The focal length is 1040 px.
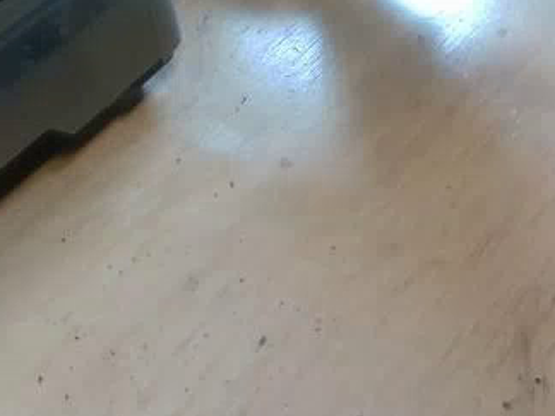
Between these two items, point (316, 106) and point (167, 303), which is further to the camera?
point (316, 106)

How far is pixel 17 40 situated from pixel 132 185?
65 millimetres

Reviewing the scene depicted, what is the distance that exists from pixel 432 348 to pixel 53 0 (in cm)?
16.9

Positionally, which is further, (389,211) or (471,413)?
(389,211)

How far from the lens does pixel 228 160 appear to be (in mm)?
379

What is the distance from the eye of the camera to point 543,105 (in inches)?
16.40

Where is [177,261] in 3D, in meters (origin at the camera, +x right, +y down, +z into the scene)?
(-0.033, 0.018, 0.342)

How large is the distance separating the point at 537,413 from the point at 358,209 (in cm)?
9.4

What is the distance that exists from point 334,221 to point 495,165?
70 millimetres

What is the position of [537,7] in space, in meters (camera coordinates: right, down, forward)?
(0.115, -0.089, 0.465)

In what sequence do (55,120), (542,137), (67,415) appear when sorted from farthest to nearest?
(542,137), (55,120), (67,415)

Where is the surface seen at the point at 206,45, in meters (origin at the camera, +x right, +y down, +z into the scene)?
(-0.029, -0.067, 0.425)

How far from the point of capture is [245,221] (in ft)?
1.174

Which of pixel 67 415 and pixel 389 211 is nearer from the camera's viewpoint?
pixel 67 415

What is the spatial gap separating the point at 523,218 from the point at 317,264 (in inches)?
3.11

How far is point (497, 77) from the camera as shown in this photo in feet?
1.400

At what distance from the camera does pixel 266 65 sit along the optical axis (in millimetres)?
420

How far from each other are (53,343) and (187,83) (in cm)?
13.3

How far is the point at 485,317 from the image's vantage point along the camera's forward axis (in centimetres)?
33.8

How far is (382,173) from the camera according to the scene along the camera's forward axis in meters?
0.381

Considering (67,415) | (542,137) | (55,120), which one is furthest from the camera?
(542,137)

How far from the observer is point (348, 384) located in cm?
31.5

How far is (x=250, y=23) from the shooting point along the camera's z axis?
43.9 centimetres
